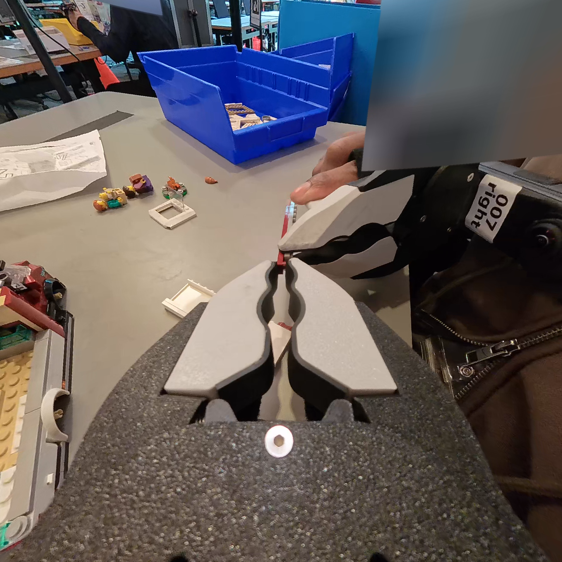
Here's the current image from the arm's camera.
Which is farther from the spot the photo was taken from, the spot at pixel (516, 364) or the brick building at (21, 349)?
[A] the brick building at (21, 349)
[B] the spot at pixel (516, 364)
A
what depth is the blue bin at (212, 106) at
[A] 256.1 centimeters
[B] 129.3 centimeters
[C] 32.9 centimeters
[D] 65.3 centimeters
C
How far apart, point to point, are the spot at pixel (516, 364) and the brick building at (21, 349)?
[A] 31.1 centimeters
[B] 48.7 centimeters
A
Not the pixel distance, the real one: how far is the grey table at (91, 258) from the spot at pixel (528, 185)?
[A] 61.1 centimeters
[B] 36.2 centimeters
B
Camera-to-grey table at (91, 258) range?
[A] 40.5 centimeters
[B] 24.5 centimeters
B
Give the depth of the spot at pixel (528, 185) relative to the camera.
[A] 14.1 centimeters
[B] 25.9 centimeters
A
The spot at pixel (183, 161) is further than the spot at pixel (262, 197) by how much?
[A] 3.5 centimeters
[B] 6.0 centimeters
B
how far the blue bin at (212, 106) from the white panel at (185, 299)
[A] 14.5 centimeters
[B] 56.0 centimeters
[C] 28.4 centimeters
C
